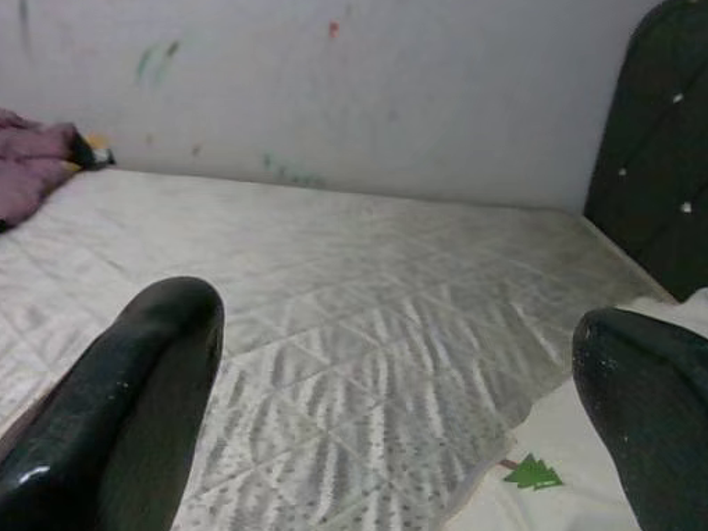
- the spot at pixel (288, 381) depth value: 0.72 meters.
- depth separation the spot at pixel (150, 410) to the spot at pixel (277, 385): 0.64 meters.
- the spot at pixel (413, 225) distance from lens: 1.29 meters.
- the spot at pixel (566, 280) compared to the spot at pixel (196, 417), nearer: The spot at pixel (196, 417).
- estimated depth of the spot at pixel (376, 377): 0.74 meters.
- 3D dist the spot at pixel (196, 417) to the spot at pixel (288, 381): 0.64 meters.
